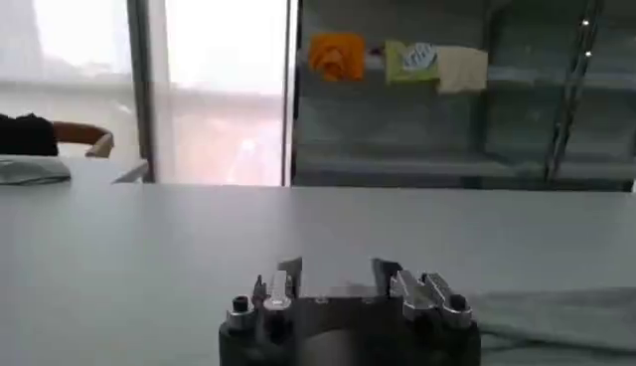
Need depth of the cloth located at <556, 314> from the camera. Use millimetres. 292
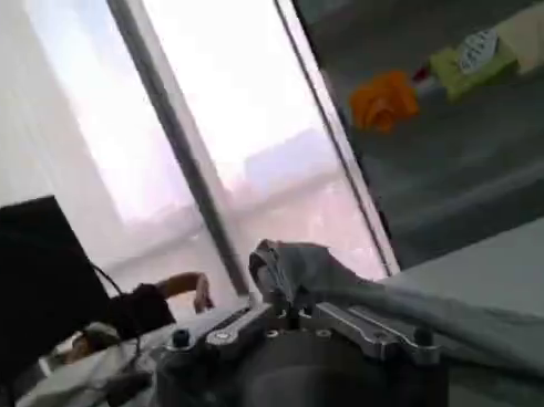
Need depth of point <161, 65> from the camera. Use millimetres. 1772
